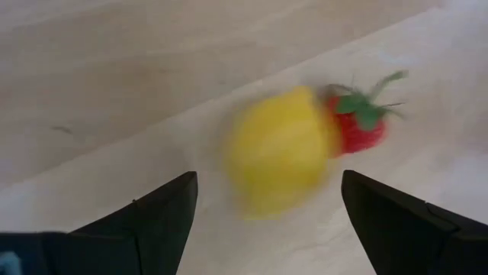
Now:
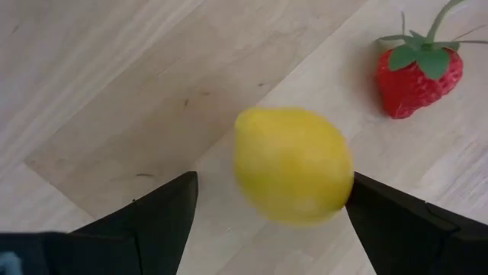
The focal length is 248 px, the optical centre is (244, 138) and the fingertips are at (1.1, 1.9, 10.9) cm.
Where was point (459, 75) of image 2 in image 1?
[381, 134]
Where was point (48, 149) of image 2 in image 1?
out of view
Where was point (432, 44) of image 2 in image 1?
[369, 104]
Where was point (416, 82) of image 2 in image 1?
[350, 130]
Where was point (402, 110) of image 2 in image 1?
[335, 150]
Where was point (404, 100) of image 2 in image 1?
[338, 142]
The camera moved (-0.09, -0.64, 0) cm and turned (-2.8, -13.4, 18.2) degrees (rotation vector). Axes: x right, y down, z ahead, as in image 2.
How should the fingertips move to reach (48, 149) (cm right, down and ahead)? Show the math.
In image 1: out of view, so can't triangulate
Estimated depth ≈ 10.8 cm
Right of the camera ≈ -8.7 cm
Down from the camera ≈ 0.5 cm
Offset = (right, down, depth) - fingertips = (-8.7, 0.5, 10.8) - (1.1, 1.9, 10.9) = (-9.8, -1.4, -0.1) cm
Between the fingers? no
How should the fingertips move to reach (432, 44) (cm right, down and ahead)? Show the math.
In image 1: (369, 104)
Lens distortion: small
With the camera's turn undone = (369, 104) rotated by (2.8, 13.4, -18.2) degrees = (431, 31)
Parallax in y = 31 - 44 = -13 px
Pixels from centre = 31 - 138 = -107 px
Depth = (focal length · move down - pixels from centre · move ahead) / parallax = (248 · (-0.64) - (-107) · 0) / (-13) = (-158.72 - 0) / (-13) = -158.72 / (-13) = 12.2 cm
Right of the camera ≈ 9.4 cm
Down from the camera ≈ -4.7 cm
Offset = (right, down, depth) - fingertips = (9.4, -4.7, 12.2) - (1.1, 1.9, 10.9) = (8.3, -6.6, 1.3) cm
Between the fingers? no
